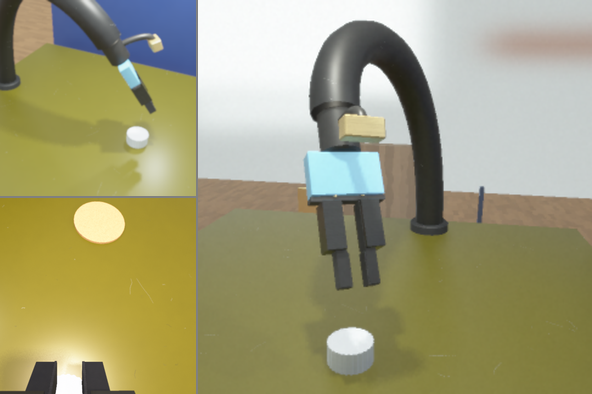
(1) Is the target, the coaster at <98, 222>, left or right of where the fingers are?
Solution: right
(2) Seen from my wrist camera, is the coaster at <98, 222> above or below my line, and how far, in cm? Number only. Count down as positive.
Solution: -14.1
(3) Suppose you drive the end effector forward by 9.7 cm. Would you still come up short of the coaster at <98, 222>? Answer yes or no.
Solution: Yes
